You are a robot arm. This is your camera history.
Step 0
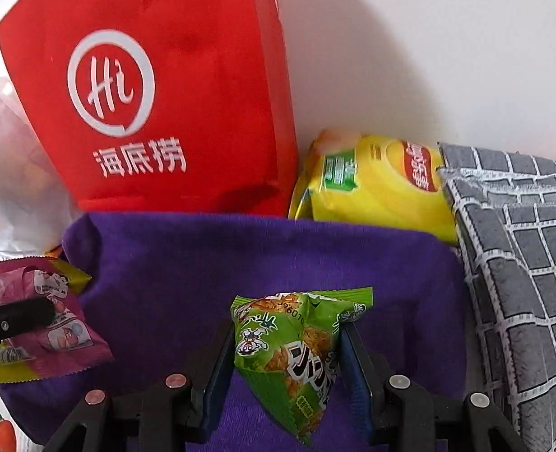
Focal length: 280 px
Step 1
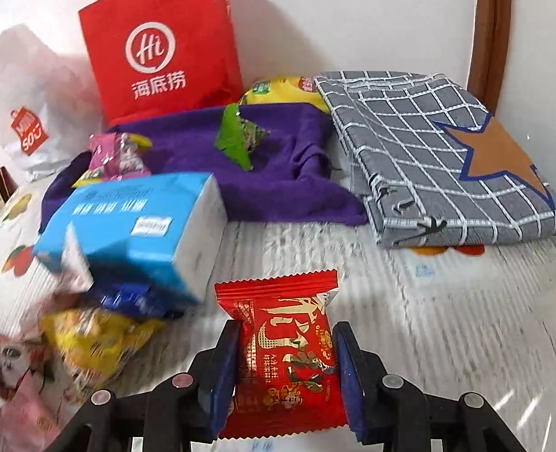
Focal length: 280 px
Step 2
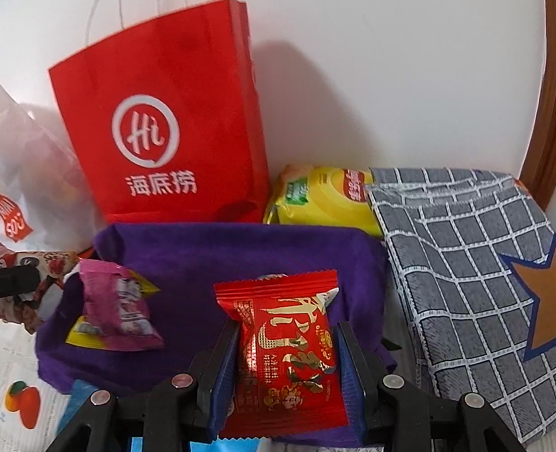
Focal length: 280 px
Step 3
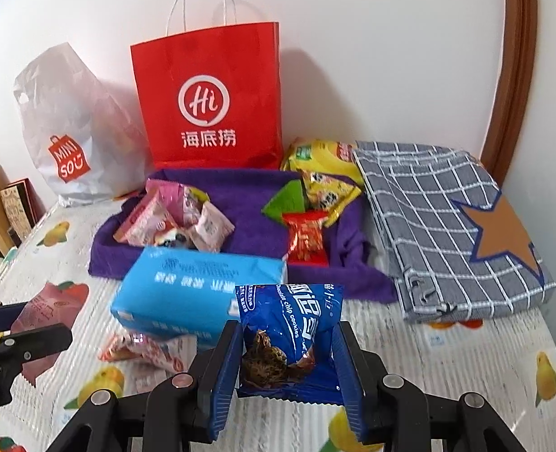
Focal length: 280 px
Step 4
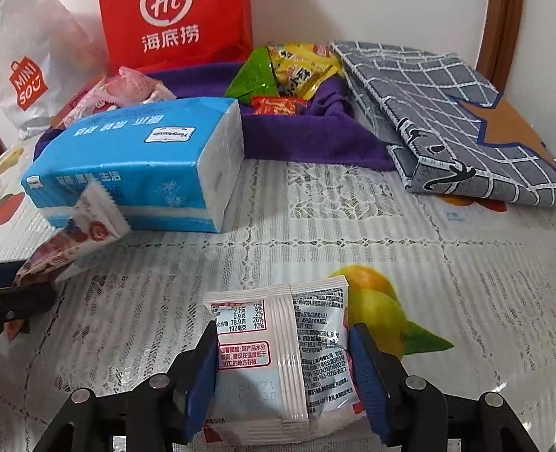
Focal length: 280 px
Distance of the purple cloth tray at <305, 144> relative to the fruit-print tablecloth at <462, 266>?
14.4 centimetres.
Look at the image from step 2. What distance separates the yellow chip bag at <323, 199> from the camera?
32.4 centimetres.
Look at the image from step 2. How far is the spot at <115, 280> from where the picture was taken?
22.2 centimetres.
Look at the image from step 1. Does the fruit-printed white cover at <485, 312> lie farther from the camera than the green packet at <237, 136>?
No.
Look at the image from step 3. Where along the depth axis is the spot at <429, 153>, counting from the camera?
43.9 centimetres.
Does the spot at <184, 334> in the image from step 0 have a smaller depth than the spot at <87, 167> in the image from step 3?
Yes.
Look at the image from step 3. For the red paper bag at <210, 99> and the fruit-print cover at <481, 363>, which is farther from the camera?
The red paper bag.
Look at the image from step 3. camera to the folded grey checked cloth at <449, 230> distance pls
33.9 centimetres.
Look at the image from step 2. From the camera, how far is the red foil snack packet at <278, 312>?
10.5 centimetres.
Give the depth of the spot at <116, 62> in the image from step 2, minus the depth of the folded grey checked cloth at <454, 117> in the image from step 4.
-6.4 centimetres.
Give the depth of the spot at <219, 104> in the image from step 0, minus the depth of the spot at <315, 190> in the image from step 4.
-4.1 centimetres.
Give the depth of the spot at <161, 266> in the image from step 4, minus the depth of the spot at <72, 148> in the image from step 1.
-23.9 centimetres.
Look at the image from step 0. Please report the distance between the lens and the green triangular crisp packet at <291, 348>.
8.3 centimetres.
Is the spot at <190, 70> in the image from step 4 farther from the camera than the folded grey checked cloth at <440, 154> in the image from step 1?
Yes.
